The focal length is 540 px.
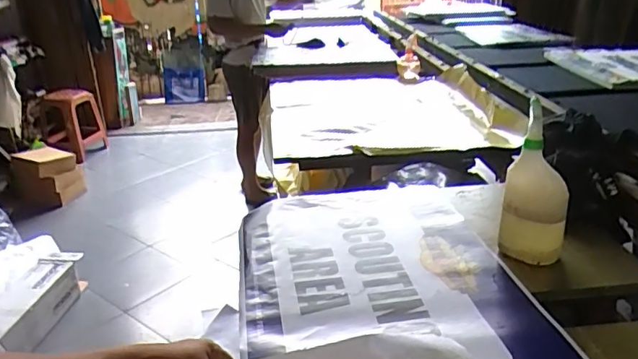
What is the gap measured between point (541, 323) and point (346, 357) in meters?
0.285

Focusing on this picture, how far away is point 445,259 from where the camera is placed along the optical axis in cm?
90.1

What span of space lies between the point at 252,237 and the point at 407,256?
29.6 cm

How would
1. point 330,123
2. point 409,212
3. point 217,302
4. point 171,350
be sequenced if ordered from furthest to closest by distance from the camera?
1. point 217,302
2. point 330,123
3. point 409,212
4. point 171,350

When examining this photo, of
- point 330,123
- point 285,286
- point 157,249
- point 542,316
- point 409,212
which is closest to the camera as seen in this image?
point 542,316

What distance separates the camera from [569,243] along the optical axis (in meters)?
0.917

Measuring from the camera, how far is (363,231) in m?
0.999

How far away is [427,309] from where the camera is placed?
789 mm

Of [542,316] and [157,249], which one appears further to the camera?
[157,249]

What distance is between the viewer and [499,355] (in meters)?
0.682

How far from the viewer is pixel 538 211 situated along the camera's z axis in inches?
32.83

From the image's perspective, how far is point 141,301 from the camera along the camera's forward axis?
7.633ft

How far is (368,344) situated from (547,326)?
0.257 metres

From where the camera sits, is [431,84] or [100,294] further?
[100,294]

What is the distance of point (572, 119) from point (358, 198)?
1.805ft

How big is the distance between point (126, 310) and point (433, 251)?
5.703ft

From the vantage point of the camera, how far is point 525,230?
2.822ft

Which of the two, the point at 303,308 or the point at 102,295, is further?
the point at 102,295

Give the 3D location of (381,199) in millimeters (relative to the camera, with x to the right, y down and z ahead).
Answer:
(131, 42, 1127)

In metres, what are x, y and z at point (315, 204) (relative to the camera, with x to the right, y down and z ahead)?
(-0.007, 0.051, 1.093)

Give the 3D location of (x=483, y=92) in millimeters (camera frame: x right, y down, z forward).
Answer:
(499, -265, 1640)

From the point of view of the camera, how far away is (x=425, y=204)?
1094mm

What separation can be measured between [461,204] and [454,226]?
0.100 meters
